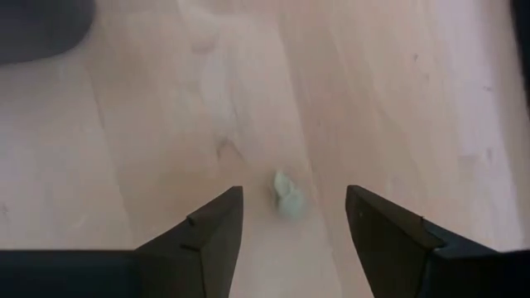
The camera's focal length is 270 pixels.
Grasp planning: width of the pale trinket?
Roughly 0.6 in
How long is the pale trinket?
Roughly 0.9 in
Distance of the pale trinket from the lens?
Roughly 5.7 in
